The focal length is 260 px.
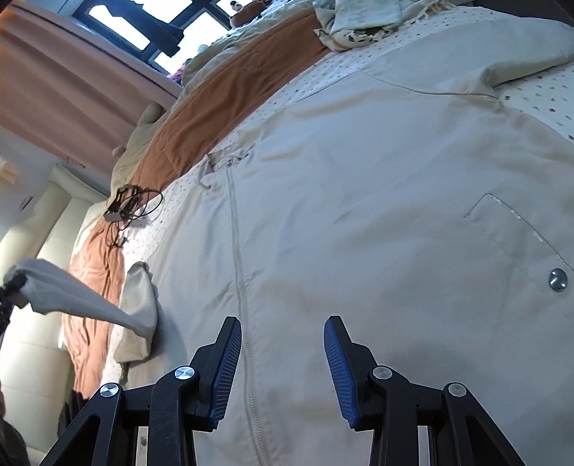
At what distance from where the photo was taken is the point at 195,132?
73.4 centimetres

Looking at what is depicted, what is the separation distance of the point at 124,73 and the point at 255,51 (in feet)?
3.349

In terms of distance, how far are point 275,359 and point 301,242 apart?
11.6cm

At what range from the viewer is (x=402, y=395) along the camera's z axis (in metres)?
0.059

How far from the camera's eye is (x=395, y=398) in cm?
5.8

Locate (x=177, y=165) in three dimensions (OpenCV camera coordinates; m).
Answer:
(-0.342, -0.221, 0.751)

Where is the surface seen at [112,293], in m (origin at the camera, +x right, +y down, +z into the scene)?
(-0.576, 0.187, 0.700)

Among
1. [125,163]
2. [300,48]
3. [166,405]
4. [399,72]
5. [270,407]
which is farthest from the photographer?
[125,163]

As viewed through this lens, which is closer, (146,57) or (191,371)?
(191,371)

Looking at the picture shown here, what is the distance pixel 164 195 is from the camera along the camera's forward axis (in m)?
0.750

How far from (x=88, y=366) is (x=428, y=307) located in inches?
39.00

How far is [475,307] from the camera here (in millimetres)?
122

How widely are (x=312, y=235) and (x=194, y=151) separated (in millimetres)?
635

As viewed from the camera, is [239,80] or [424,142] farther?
[239,80]

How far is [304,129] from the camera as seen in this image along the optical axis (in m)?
0.400

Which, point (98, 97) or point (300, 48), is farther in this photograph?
point (98, 97)

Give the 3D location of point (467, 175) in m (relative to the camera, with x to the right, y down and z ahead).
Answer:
(0.146, -0.051, 0.171)

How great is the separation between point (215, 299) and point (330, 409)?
7.99 inches

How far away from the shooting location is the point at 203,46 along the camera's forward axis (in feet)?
5.456

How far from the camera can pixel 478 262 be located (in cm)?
13.5

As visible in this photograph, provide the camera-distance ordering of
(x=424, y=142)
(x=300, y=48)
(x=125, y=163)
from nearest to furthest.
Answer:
1. (x=424, y=142)
2. (x=300, y=48)
3. (x=125, y=163)

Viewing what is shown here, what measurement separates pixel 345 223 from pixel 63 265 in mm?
1480

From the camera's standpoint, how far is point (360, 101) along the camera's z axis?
0.341 metres
